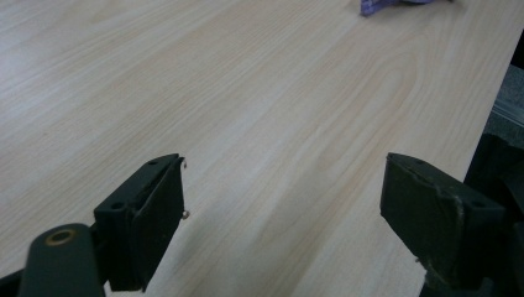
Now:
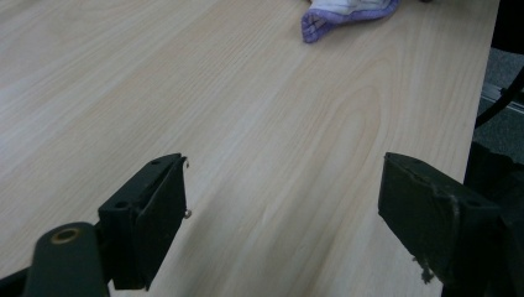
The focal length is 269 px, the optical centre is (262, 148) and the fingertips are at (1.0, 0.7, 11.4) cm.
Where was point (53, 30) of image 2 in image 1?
out of view
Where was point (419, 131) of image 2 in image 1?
[447, 93]
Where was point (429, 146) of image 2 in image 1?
[453, 107]
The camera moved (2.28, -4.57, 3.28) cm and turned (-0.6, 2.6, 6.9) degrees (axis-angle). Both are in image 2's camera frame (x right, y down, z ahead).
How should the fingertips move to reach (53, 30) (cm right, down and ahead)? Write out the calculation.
Match in image 1: out of view, so can't triangulate
Estimated depth ≈ 17.2 cm
Right of the camera ≈ -13.5 cm
Down from the camera ≈ -7.7 cm
Offset = (right, down, depth) - fingertips = (-13.5, -7.7, 17.2) - (1.0, 0.7, 11.4) = (-14.5, -8.4, 5.8) cm
If I closed now, would that point be between the fingertips? no
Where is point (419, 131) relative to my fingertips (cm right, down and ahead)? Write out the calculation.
Match in image 1: (447, 93)
Lens distortion: small
With the camera's turn undone = (447, 93) rotated by (0.6, -2.6, -6.9) degrees = (422, 71)
Disparity in y = 71 - 131 = -60 px
Pixels from centre = 71 - 148 = -77 px
Depth = (focal length × move down - pixels from centre × move ahead) / disparity = (269 × (-4.57) - (-77) × 3.28) / (-60) = (-1229.33 - (-252.56)) / (-60) = -976.77 / (-60) = 16.3 cm
Right of the camera = (x - centre x) × depth / focal length = (419 - 262) × 16.3 / 269 = 9.5 cm
Down from the camera = (y - centre y) × depth / focal length = (131 - 148) × 16.3 / 269 = -1.0 cm
Offset = (right, down, depth) - fingertips = (9.5, -1.0, 16.3) - (1.0, 0.7, 11.4) = (8.5, -1.7, 4.9) cm
If I closed now, would that point be between the fingertips? no
